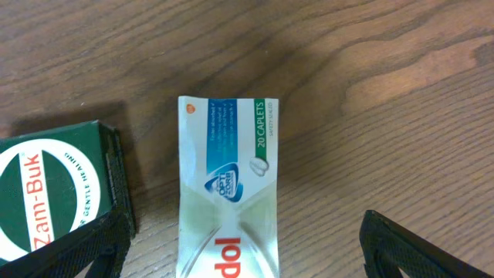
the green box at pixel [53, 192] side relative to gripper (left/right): Left.
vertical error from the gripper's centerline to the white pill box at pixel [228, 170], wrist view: Up by 0.9cm.
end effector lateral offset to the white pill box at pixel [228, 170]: Left by 0.8cm.
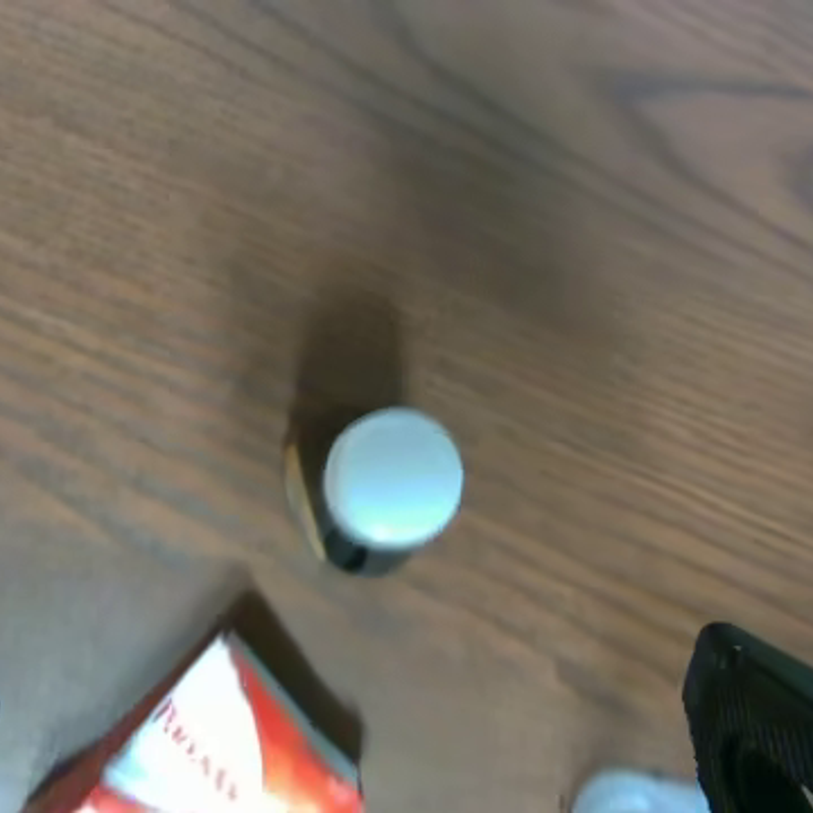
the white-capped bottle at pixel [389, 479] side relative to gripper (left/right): Right.
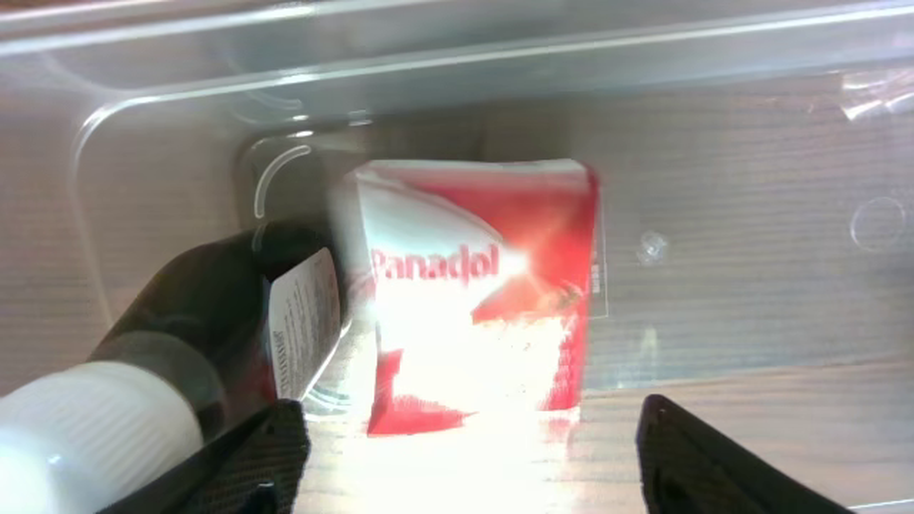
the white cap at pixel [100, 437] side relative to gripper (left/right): Left.
